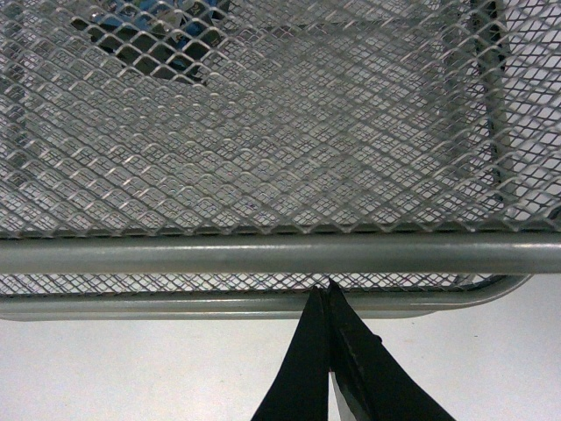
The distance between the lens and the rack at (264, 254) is 4 inches.
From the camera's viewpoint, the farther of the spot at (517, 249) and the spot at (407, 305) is the spot at (407, 305).
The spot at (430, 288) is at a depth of 5 inches.
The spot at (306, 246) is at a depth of 4 inches.
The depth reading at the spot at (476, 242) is 4 inches.
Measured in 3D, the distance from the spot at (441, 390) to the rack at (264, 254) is 6 inches.
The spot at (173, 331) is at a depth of 8 inches.
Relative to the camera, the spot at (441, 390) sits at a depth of 8 inches.
